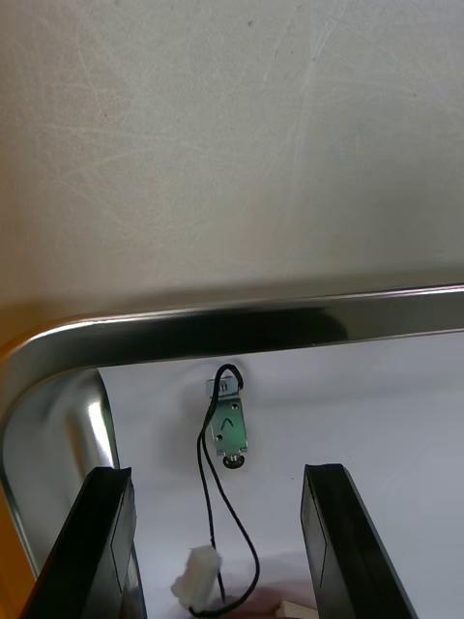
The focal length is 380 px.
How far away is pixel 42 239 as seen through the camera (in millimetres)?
103

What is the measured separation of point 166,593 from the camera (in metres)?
0.150

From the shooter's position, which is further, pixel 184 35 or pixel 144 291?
pixel 144 291

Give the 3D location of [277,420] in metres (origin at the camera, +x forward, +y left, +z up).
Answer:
(0.125, -0.018, -0.040)

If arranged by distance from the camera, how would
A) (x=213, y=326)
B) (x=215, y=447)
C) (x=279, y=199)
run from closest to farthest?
(x=213, y=326) < (x=279, y=199) < (x=215, y=447)

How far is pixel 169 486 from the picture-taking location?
132 mm

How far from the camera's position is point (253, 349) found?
0.277ft

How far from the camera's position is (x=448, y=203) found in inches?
4.21

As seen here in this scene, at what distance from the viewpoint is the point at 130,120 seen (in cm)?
9.4

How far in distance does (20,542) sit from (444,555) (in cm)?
16.1

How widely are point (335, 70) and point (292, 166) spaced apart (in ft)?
0.082

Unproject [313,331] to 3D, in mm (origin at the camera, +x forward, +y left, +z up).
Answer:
(84, -20, -7)

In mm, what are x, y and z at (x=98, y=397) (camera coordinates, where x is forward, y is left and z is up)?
(115, 38, -29)

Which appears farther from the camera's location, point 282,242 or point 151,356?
point 282,242

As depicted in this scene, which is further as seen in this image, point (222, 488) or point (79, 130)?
point (222, 488)

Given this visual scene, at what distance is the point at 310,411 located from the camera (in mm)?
125

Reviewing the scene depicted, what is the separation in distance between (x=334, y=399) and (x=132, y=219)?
0.277 ft

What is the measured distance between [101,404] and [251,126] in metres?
0.091

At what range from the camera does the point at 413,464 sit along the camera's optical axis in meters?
0.137

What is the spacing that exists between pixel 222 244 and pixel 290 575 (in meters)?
0.138

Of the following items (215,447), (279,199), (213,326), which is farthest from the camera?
(215,447)

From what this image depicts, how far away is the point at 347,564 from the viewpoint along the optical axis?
7.1 centimetres
